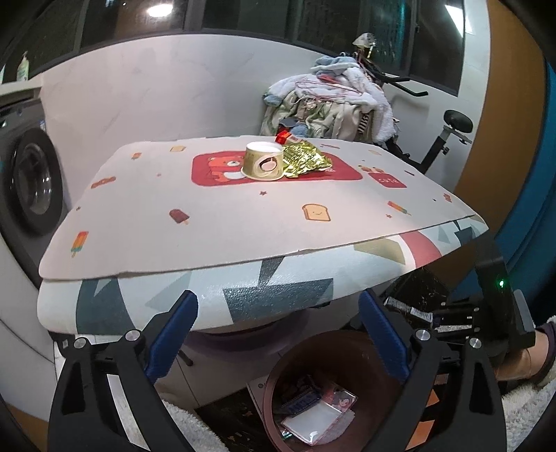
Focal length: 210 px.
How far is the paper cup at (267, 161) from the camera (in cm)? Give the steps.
Real span ≈ 7.3 cm
Edges: (243, 161), (283, 161)
Apparent span = 283 - 243 = 40 px
Distance from the camera = focal length · real span / apparent span = 210 · 7.3 / 40 = 38.3 cm
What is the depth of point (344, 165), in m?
0.514
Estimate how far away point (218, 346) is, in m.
0.445
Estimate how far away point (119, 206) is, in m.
0.280
